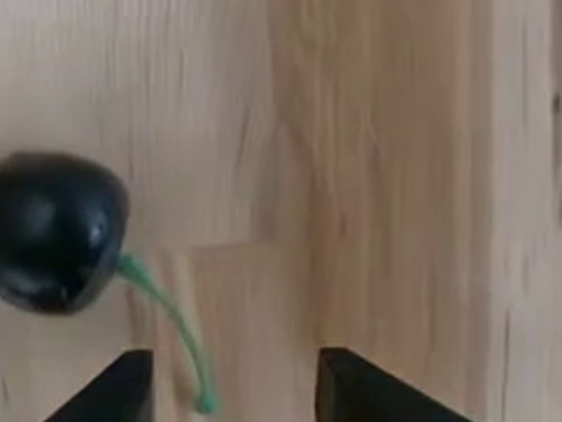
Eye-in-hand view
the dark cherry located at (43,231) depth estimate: 11 centimeters
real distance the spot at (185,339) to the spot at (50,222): 3 centimeters
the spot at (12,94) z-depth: 11 centimeters
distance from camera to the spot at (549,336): 13 centimeters
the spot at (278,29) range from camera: 12 centimeters
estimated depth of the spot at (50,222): 11 centimeters
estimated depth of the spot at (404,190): 13 centimeters
